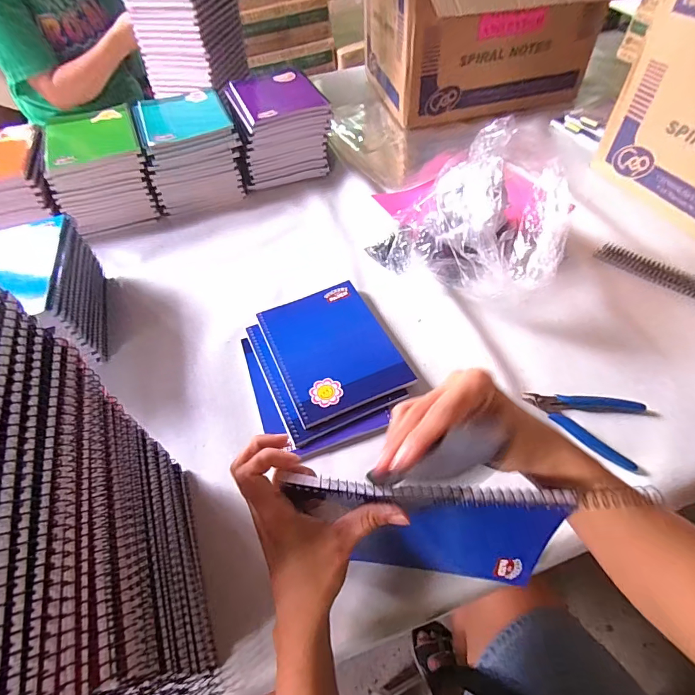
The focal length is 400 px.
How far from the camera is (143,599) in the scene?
244 mm

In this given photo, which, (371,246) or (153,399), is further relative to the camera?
(371,246)

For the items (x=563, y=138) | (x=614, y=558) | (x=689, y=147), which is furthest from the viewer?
(x=563, y=138)

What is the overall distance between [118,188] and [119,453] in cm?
59.4

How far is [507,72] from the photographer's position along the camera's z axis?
2.745 feet

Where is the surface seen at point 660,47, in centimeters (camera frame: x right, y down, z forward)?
(44.3, -42.4, 58.9)

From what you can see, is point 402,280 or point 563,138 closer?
point 402,280

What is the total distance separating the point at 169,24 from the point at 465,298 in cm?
80.0

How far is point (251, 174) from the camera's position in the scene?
752 mm

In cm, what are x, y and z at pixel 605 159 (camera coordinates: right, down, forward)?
(44.8, -32.6, 71.2)

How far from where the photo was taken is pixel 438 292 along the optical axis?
1.895 ft

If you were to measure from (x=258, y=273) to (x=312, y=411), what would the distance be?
0.945 feet

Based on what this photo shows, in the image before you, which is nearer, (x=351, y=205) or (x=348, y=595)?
(x=348, y=595)

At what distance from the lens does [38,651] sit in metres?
0.144

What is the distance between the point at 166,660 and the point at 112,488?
4.55 inches

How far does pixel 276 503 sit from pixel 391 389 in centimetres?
24.1

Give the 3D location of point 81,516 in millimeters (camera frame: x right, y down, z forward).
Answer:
(-138, 88, 205)

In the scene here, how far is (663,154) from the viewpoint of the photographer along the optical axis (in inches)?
24.41

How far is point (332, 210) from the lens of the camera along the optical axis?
73.3 centimetres

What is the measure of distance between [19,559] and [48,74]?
1.214 metres

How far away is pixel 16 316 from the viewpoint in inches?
8.24

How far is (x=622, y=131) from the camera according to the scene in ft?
2.212

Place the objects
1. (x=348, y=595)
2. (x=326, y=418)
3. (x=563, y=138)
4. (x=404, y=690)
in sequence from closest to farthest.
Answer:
(x=348, y=595)
(x=326, y=418)
(x=563, y=138)
(x=404, y=690)
